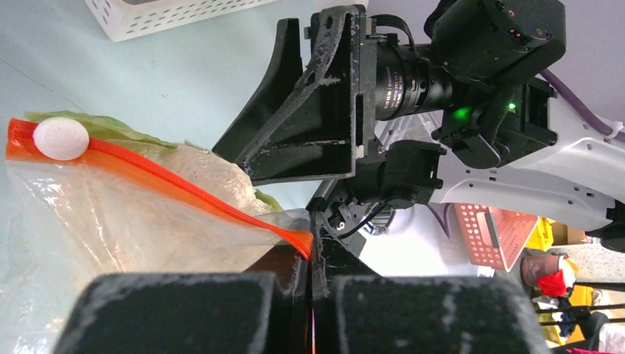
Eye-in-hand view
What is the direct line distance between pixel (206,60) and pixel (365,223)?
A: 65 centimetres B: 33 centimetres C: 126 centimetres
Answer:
B
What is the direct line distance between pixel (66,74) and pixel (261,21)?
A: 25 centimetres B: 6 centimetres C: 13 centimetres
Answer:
A
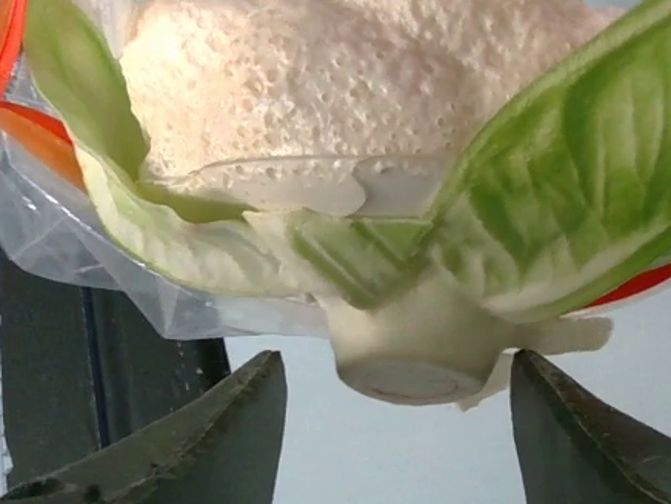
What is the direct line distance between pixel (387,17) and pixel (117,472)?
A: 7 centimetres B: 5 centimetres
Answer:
A
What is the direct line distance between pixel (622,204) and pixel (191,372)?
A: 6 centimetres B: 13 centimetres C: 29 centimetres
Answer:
C
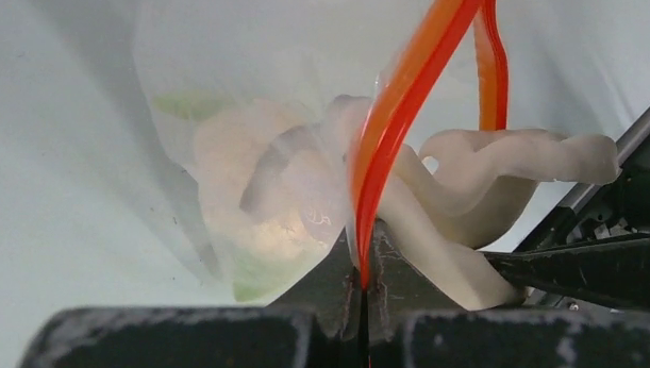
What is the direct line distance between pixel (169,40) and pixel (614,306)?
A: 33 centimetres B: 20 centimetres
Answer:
A
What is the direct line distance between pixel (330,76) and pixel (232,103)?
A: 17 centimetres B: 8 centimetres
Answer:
B
